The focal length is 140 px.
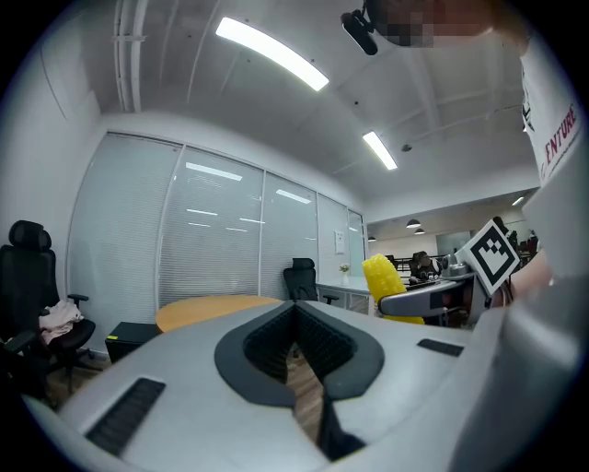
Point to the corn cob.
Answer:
(386, 276)

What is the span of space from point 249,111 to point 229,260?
2.43m

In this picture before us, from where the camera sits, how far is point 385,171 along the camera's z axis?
3.11m

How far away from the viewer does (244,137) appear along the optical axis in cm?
175.9

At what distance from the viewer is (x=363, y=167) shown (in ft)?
10.41

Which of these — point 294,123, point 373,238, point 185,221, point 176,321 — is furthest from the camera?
point 373,238

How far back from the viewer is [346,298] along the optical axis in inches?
98.24

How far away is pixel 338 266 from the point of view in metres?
2.63

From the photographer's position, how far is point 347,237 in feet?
9.93

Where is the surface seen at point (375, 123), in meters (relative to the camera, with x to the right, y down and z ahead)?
(1.589, -2.173, 2.065)

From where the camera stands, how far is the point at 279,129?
7.295 feet

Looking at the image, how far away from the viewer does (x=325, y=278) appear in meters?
2.34

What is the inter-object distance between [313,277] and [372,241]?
16.909ft

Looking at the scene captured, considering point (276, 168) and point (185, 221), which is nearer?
point (185, 221)

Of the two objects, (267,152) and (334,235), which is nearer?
(267,152)

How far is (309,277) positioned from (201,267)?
136.4 centimetres

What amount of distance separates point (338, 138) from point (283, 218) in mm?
2206

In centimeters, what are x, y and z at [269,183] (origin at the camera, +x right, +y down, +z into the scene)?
(-35.6, -71.7, 191.5)
